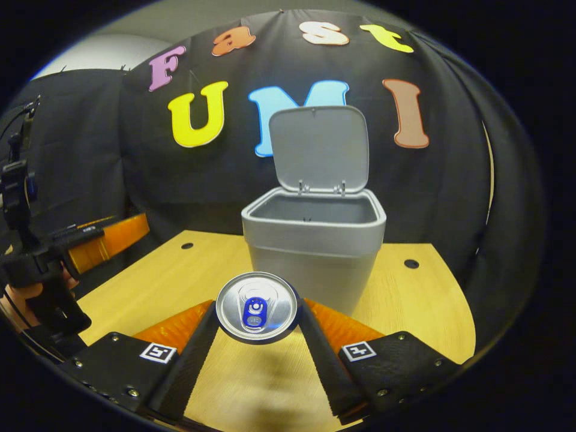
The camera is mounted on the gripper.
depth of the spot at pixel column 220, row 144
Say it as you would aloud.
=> twenty-five inches
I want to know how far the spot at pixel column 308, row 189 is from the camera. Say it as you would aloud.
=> sixteen inches
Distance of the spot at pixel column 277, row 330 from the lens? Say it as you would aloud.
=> four inches
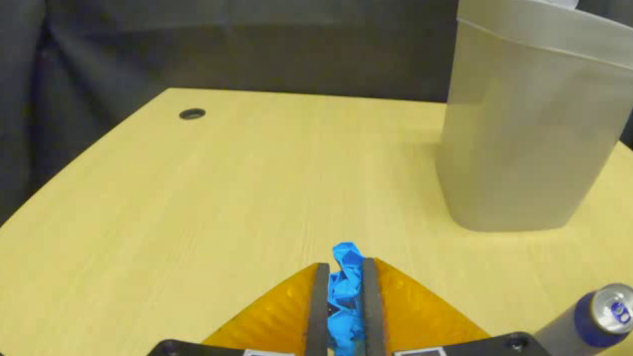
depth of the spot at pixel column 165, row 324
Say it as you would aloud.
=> ten inches
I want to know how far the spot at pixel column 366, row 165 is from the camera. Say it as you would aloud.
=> eighteen inches
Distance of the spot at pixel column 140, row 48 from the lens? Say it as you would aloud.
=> twenty-six inches
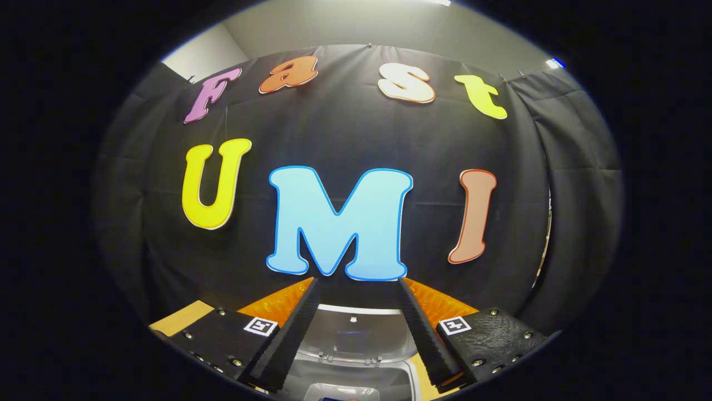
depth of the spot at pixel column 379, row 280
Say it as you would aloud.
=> fifteen inches
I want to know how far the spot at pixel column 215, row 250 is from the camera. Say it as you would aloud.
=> sixteen inches
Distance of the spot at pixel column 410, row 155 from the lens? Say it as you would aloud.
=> sixteen inches
